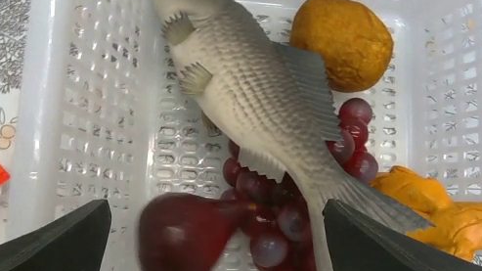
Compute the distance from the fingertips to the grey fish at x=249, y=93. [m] 0.078
